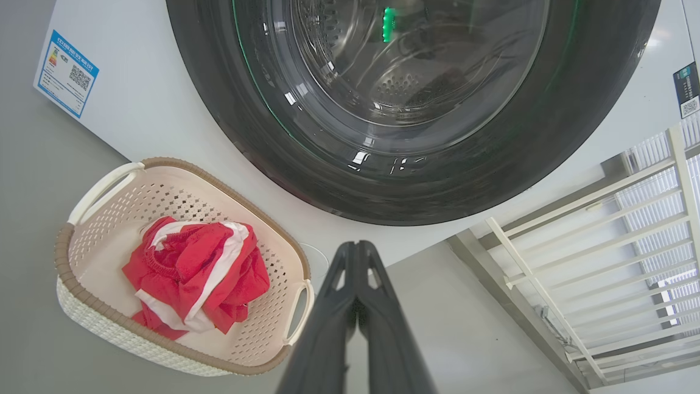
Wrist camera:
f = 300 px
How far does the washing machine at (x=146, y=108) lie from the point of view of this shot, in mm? 442
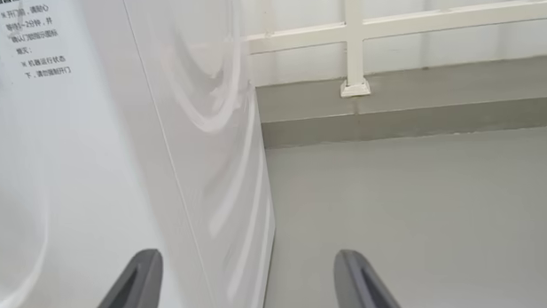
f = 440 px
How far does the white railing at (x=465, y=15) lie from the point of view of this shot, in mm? 1145
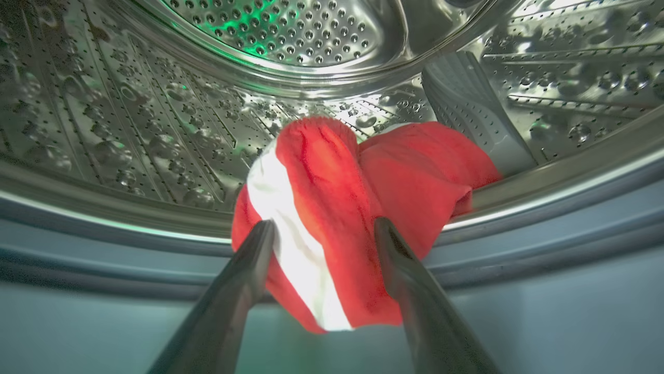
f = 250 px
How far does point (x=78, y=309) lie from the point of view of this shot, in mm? 125
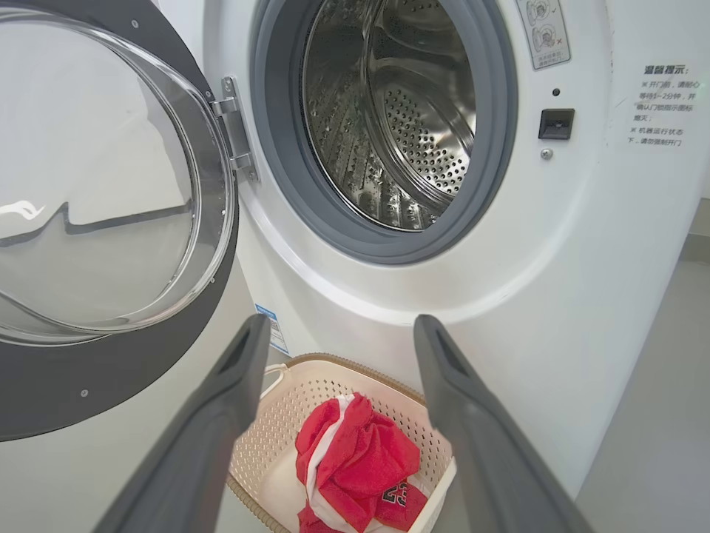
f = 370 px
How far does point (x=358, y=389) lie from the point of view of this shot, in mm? 555
